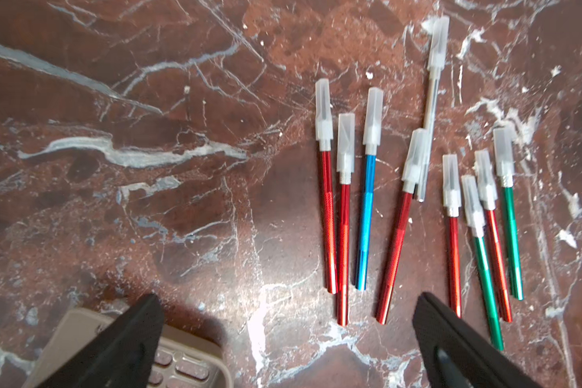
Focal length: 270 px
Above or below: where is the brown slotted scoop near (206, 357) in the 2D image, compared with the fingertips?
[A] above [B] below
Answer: [B]
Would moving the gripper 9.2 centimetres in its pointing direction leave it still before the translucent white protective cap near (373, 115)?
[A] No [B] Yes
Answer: [B]
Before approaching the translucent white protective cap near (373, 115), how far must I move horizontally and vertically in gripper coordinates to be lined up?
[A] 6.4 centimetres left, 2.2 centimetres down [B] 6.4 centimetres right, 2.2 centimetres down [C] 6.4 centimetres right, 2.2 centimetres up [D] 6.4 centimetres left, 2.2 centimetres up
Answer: [C]
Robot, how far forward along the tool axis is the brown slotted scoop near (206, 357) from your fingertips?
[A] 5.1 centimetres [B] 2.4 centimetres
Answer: [B]
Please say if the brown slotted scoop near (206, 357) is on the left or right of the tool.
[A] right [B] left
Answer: [B]
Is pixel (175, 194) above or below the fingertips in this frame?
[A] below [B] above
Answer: [B]
